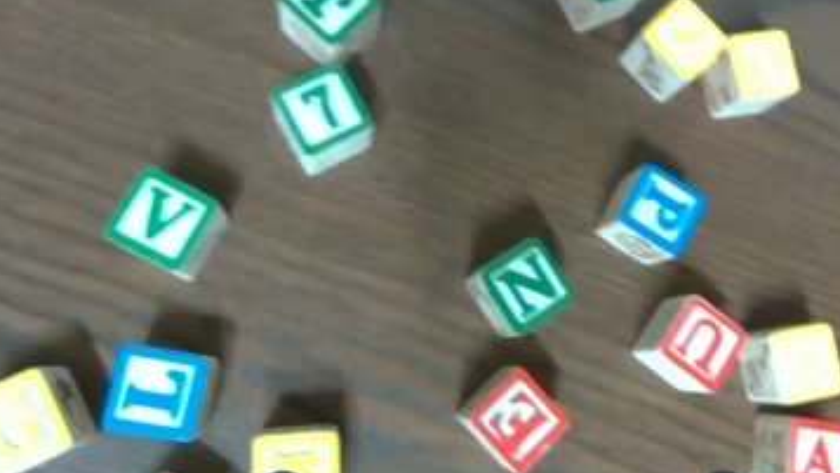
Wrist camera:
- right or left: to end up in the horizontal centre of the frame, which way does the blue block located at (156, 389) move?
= right
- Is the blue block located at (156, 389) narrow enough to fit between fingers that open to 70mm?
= yes
